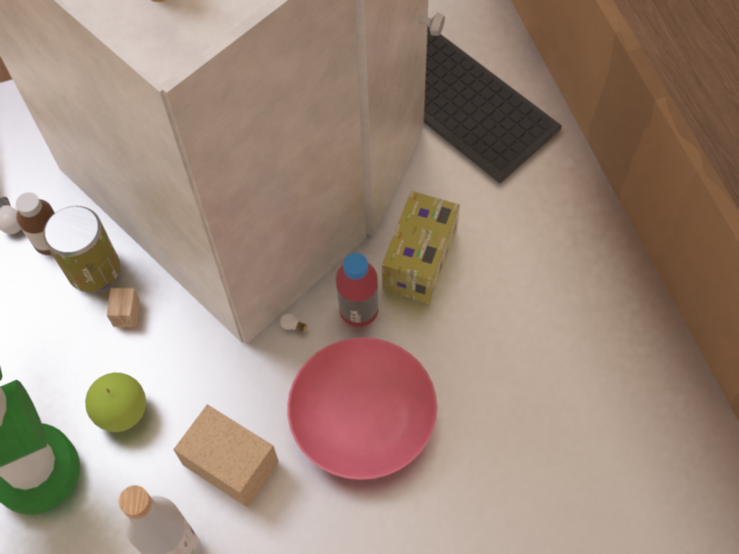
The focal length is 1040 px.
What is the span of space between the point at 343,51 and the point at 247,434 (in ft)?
1.532

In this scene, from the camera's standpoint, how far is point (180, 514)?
3.694 feet

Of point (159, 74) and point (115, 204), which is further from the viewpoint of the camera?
point (115, 204)

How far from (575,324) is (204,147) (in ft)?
1.962

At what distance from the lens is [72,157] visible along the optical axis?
4.476ft

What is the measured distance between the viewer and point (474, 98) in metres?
1.514

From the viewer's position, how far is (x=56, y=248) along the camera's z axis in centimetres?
130.7

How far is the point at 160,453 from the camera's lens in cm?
129.6

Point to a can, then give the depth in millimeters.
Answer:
(81, 248), 1306 millimeters

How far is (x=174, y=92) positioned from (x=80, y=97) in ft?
0.846

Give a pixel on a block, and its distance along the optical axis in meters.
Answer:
(123, 307), 1.350 meters

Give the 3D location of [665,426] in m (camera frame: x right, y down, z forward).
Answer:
(0.369, 0.186, 1.297)

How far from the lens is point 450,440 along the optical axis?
129.5cm

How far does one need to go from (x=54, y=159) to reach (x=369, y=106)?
561 mm

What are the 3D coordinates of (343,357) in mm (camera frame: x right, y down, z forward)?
(-34, 102, 1326)

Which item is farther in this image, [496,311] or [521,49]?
[521,49]

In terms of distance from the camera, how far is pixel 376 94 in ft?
3.880

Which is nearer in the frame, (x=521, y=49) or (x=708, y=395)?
(x=708, y=395)

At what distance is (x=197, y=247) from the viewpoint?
118.0 cm
